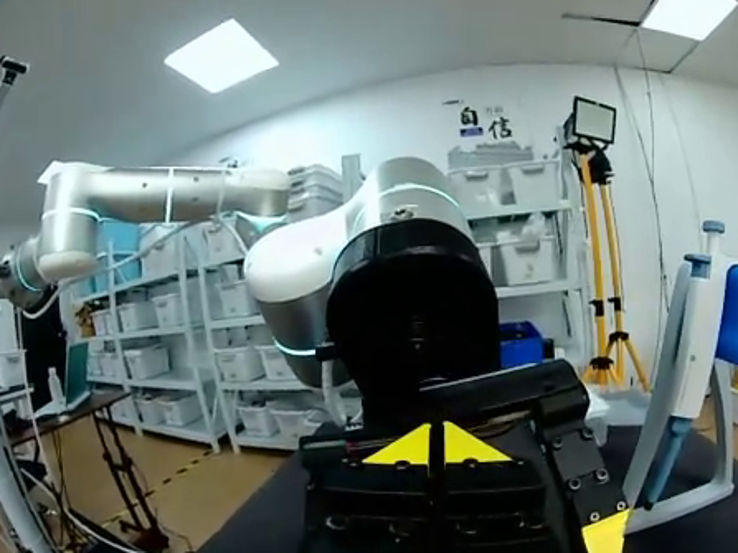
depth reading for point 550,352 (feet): 5
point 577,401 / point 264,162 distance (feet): 10
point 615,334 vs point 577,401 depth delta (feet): 5
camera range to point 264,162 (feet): 9
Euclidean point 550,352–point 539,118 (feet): 5
